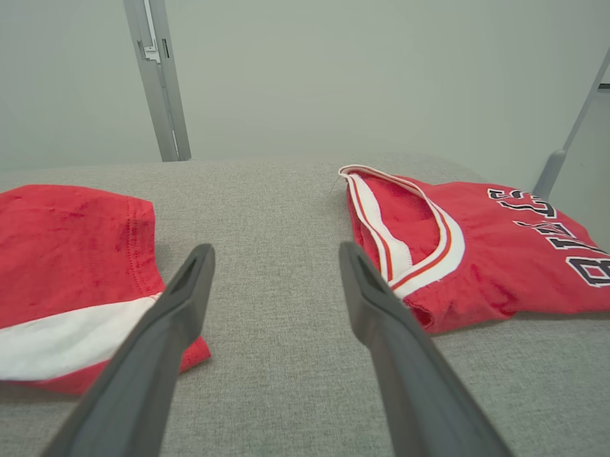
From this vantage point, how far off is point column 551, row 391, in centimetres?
19.2 centimetres
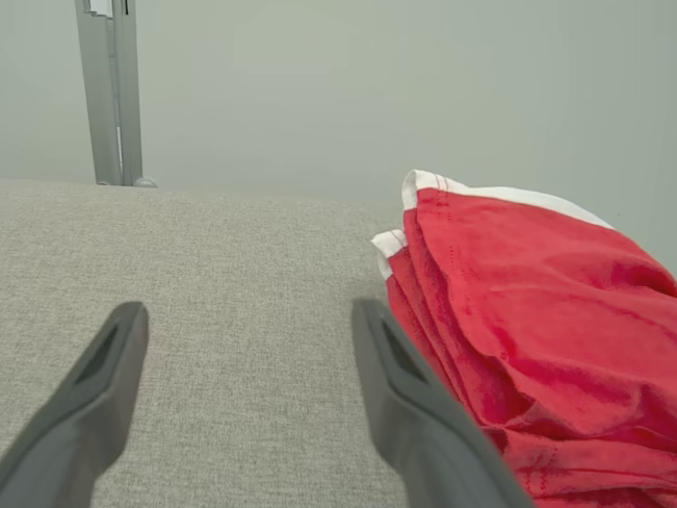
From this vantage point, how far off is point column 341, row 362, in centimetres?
27.3 centimetres
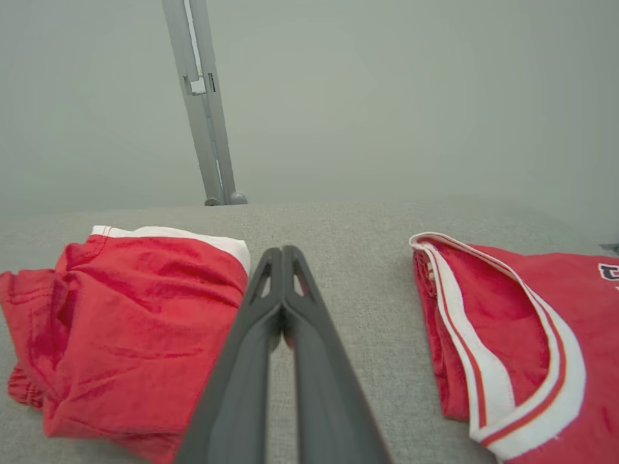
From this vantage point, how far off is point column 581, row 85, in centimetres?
62.2 centimetres
